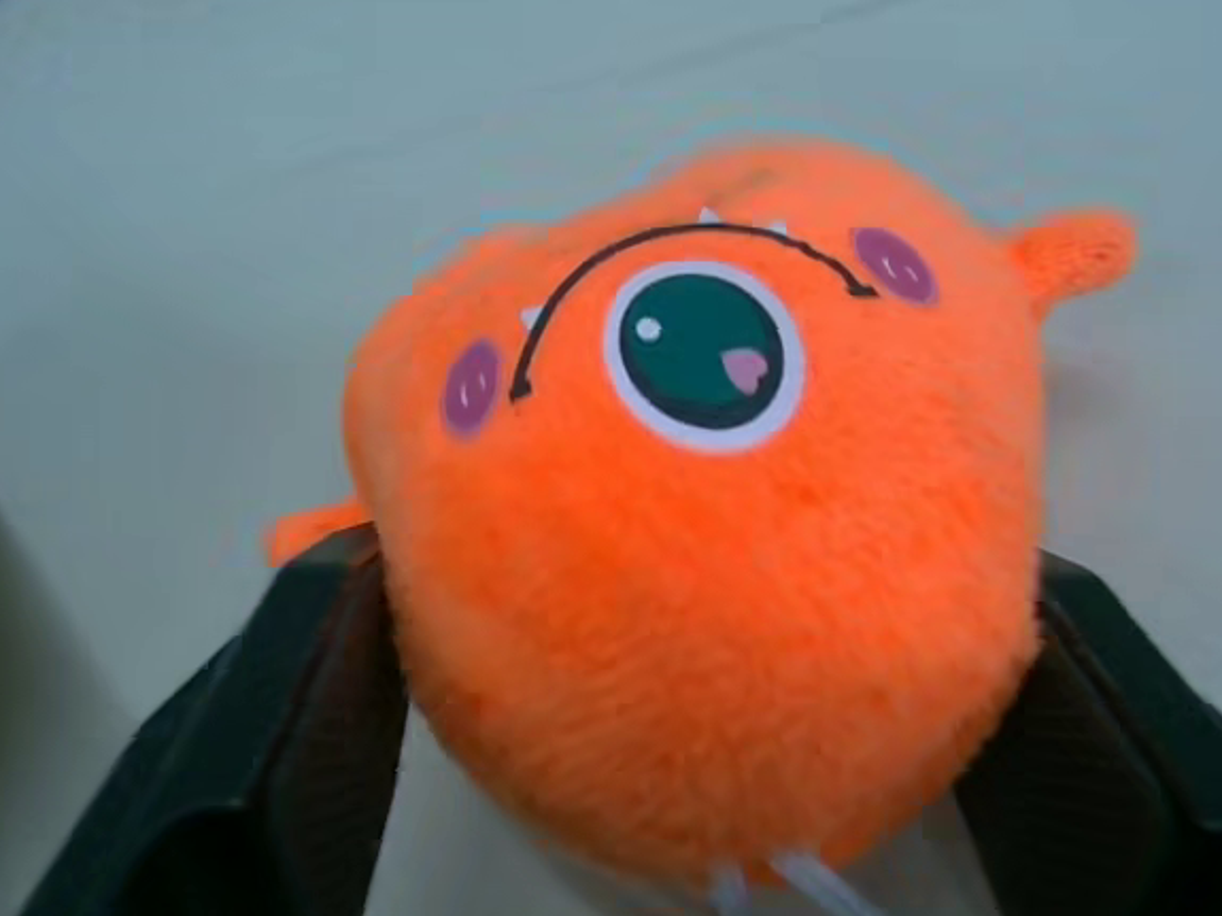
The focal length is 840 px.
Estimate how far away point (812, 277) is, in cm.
8.0
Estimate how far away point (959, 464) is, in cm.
7.3
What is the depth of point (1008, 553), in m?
0.07
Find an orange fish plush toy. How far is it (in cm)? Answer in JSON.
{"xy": [693, 445], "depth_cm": 7.2}
